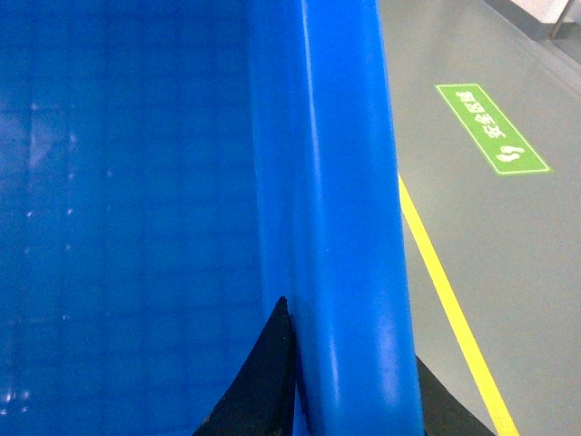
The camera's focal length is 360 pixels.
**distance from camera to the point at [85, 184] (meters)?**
Approximately 0.213 m

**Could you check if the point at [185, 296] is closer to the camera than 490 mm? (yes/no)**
Yes

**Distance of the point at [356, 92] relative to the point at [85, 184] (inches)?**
Approximately 7.8 in

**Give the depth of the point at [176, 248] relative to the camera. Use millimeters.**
Approximately 214 mm

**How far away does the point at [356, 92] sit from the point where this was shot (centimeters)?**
Approximately 6.8 cm

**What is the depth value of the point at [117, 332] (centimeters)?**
Approximately 20.0 cm

